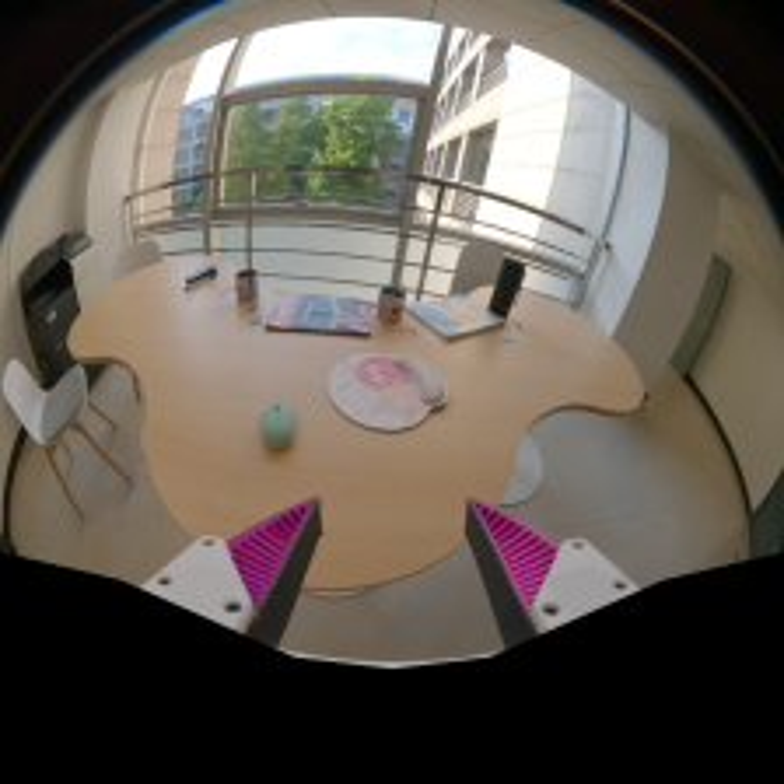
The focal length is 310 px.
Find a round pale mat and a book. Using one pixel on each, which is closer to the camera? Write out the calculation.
Round pale mat: at (376, 390), depth ≈ 61.6 cm
Book: at (463, 309), depth ≈ 96.3 cm
Compare the depths: 61.6 < 96.3
Closer to the camera: round pale mat
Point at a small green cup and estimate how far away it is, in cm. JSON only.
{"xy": [281, 428], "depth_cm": 46.8}
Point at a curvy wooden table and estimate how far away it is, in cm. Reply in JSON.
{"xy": [211, 474], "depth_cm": 41.2}
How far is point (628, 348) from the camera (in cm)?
176.0
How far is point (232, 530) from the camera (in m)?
0.355
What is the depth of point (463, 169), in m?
1.690
